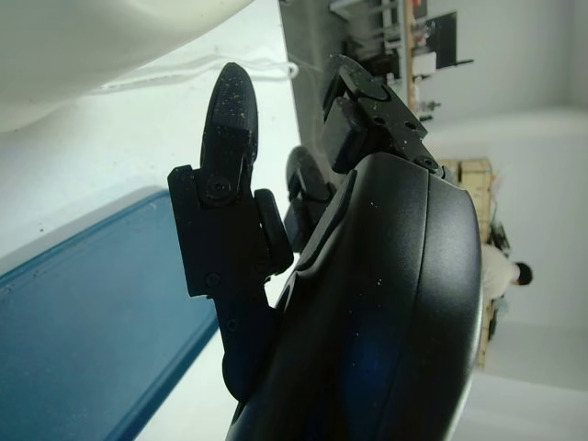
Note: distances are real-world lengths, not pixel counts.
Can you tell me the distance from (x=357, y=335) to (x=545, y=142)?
15.553 ft

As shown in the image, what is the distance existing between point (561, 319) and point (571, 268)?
81.9 centimetres

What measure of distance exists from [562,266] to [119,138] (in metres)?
5.241

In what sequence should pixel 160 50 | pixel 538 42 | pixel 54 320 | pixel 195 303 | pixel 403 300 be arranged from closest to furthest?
pixel 403 300 < pixel 160 50 < pixel 54 320 < pixel 195 303 < pixel 538 42

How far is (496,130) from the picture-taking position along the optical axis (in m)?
3.555

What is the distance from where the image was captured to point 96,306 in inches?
8.00

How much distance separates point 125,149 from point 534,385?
5.125 metres

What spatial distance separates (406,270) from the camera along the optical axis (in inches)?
2.42

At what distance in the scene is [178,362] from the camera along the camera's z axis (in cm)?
26.5

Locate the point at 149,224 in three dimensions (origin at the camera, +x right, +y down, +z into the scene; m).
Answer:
(-0.118, 0.008, 0.241)

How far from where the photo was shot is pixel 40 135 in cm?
17.8

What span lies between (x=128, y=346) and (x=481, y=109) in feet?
15.552

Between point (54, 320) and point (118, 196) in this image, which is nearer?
point (54, 320)

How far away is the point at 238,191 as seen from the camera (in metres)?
0.081

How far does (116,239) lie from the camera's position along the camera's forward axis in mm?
217

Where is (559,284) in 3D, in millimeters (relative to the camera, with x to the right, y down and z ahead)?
(3811, 944, 3716)

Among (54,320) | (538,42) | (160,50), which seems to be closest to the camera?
(160,50)

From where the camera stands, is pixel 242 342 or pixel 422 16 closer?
pixel 242 342

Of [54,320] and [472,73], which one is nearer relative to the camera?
[54,320]

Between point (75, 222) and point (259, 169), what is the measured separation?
25.2 cm

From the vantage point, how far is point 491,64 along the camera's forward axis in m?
3.530

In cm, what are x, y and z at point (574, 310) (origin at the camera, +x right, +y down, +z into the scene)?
(406.5, 132.9, 372.0)

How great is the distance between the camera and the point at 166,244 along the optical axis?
0.257 metres
